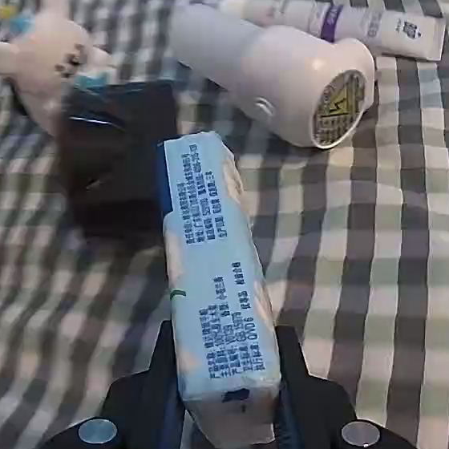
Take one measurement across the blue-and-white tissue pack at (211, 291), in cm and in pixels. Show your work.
Physical size ≈ 2.1 cm
Opposite edges: (170, 297), (265, 285)
Size in pixels = √((265 − 170)² + (297 − 285)²) = 96 px
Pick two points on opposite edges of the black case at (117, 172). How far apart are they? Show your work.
Physical size ≈ 6.2 cm
Opposite edges: (115, 84), (119, 237)
Size in pixels = √((119 − 115)² + (237 − 84)²) = 153 px
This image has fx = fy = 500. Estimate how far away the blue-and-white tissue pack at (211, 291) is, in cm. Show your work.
Depth = focal length × physical size ÷ size in pixels = 500 × 2.1 ÷ 96 = 10.9 cm
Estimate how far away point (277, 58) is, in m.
0.18
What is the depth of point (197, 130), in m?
0.22
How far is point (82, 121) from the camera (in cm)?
18.0
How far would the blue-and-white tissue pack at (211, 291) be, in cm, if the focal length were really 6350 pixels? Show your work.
Depth = focal length × physical size ÷ size in pixels = 6350 × 2.1 ÷ 96 = 138.9 cm
